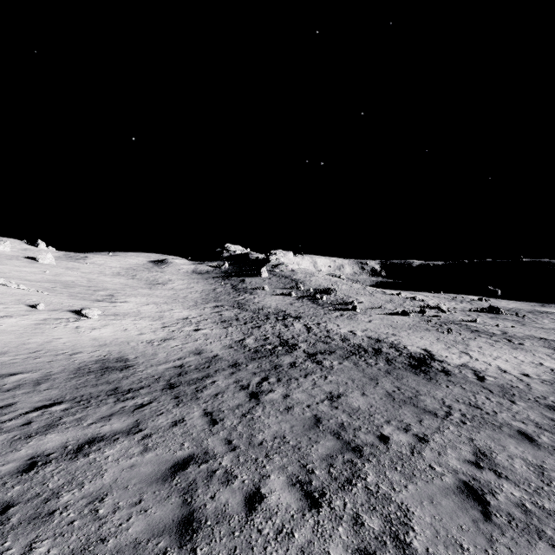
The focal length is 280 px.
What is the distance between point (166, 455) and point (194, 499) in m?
1.77

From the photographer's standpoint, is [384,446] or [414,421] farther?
[414,421]

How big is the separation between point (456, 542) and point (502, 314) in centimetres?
6188

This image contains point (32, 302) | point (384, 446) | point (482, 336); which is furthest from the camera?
point (482, 336)

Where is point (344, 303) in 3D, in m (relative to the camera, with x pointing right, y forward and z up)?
(12.90, 53.25, -5.08)

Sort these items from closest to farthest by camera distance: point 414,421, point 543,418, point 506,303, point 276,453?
point 276,453, point 414,421, point 543,418, point 506,303

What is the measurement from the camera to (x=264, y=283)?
2913 inches

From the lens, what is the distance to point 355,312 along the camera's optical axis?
42.6 m

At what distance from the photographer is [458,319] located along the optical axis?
1623 inches

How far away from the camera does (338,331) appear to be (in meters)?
28.2

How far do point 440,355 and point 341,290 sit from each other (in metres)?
49.2

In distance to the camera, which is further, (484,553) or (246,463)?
(246,463)

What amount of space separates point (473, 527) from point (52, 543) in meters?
6.37

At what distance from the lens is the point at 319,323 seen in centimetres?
3275

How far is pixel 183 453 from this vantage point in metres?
6.44

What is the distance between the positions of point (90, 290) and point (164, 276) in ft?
127

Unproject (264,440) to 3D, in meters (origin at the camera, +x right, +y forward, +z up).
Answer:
(-0.35, 7.23, -4.23)

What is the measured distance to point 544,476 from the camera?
235 inches

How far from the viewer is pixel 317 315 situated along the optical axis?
3866 centimetres

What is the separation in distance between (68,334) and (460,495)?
23.0 meters

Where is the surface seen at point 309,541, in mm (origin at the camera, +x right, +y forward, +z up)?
(466, 4082, -3884)

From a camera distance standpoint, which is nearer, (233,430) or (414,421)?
(233,430)

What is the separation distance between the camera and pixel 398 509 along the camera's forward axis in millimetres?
4832
